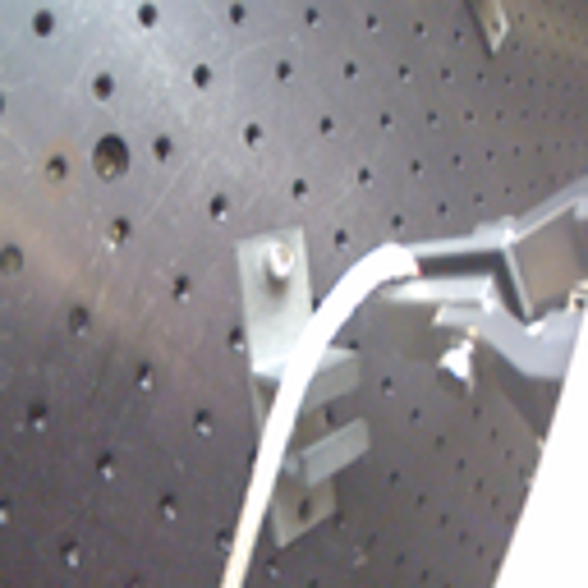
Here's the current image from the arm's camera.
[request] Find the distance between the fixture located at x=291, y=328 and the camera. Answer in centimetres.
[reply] 18 centimetres.
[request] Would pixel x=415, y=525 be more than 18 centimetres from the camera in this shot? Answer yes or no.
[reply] Yes.
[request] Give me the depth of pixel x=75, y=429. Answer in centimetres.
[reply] 13 centimetres.
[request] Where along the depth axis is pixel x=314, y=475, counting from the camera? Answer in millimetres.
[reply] 153 millimetres.
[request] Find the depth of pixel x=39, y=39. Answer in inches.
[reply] 5 inches.
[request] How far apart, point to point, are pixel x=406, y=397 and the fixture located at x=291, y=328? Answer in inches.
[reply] 3 inches.
